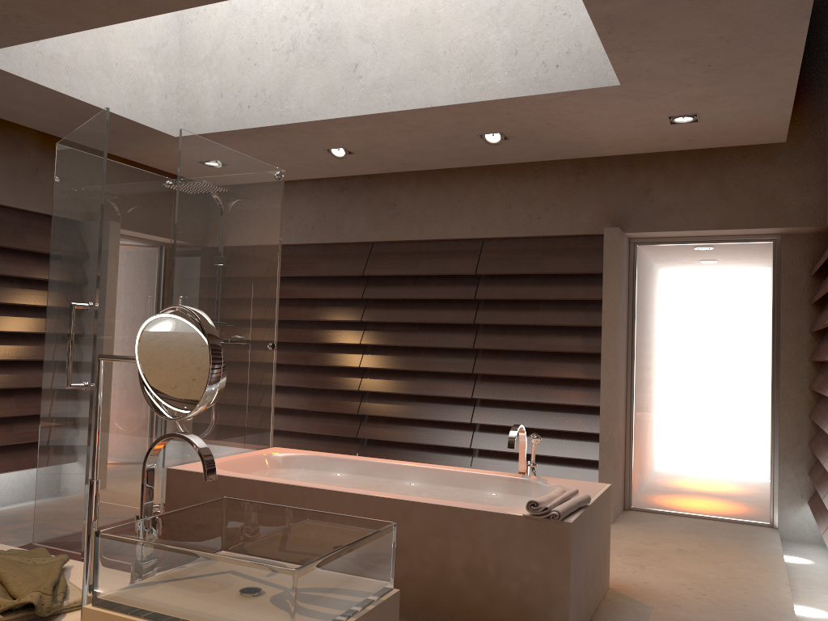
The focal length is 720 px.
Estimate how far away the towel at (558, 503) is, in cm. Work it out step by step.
Edges: (534, 516), (586, 494)
Actual size ≈ 22.7 cm
Size in the image = √((586 − 534)² + (516 − 494)²) = 56 px
Distance from the camera = focal length × actual size / size in the image = 720 × 22.7 / 56 = 291.9 cm
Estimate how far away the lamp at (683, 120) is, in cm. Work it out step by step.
Edges: (668, 120), (698, 118)
Actual size ≈ 17.4 cm
Size in the image = √((698 − 668)² + (120 − 118)²) = 30 px
Distance from the camera = focal length × actual size / size in the image = 720 × 17.4 / 30 = 417.6 cm
